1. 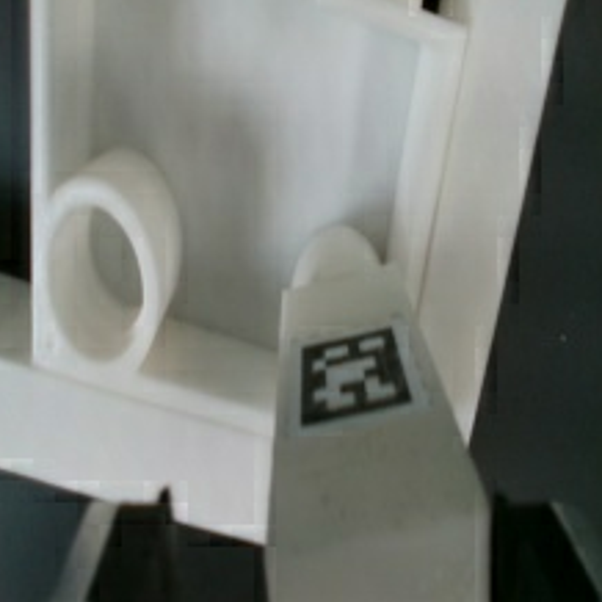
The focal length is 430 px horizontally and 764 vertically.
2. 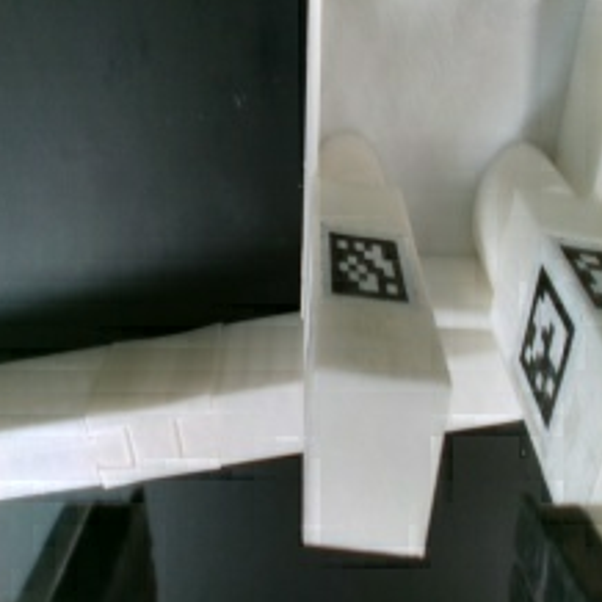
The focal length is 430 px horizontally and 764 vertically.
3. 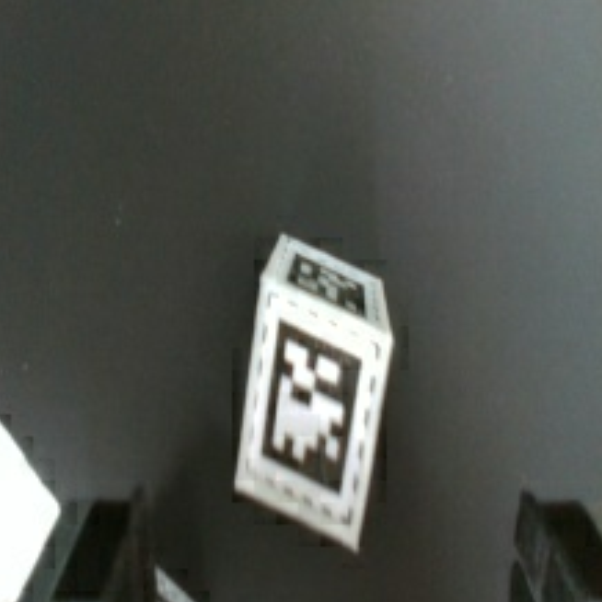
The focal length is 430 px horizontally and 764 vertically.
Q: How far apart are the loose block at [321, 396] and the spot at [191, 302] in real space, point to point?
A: 0.051 m
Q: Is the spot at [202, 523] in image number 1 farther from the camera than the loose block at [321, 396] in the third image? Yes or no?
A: yes
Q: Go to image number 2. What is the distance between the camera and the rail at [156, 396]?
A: 0.174 m
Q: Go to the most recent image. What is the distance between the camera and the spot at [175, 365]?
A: 0.136 m
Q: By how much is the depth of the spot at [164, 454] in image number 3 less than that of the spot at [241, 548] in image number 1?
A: 0.029 m
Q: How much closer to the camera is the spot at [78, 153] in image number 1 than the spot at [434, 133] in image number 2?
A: 0.039 m
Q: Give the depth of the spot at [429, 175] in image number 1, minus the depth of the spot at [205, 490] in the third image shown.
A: -0.026 m
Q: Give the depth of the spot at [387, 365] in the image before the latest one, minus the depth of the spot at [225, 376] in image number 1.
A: -0.037 m
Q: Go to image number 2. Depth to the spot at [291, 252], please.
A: 0.185 m
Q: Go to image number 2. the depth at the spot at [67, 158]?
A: 0.174 m
